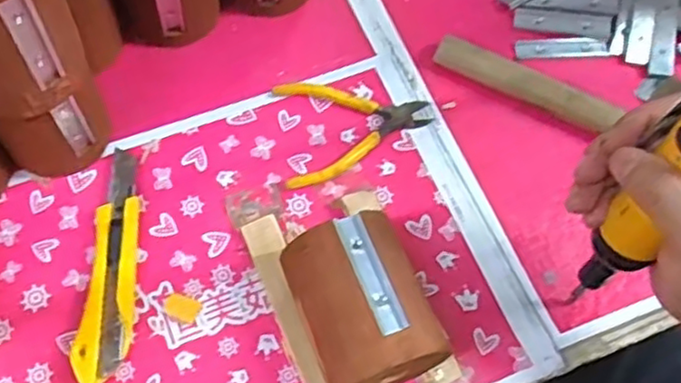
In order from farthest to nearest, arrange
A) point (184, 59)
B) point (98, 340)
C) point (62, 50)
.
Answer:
point (184, 59), point (98, 340), point (62, 50)

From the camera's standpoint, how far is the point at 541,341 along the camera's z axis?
0.483 meters

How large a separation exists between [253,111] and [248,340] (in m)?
0.185

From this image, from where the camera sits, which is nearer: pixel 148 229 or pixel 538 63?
pixel 148 229

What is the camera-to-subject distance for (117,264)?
0.479 meters

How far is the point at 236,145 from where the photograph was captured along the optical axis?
541mm

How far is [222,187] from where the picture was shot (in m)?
0.526

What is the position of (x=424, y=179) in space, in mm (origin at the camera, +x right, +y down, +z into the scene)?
(65, -9, 539)

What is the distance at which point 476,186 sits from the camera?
1.752ft

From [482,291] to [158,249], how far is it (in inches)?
9.32

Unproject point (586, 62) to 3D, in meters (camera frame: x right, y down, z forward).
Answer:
(0.206, -0.109, 0.590)

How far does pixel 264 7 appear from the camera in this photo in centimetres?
58.5

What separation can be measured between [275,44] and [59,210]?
0.221m

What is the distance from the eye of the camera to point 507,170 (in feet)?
1.769

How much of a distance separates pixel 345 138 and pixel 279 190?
0.228ft

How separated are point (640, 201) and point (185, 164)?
326mm

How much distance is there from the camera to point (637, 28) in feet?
1.926

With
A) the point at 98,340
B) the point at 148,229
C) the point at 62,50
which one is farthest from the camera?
the point at 148,229

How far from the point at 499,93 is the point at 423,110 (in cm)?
6.5

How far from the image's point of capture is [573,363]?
1.621ft

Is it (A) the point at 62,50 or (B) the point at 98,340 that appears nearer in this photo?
(A) the point at 62,50

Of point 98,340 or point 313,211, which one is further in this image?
point 313,211

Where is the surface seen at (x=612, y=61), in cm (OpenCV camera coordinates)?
(22.7, -10.9, 58.8)
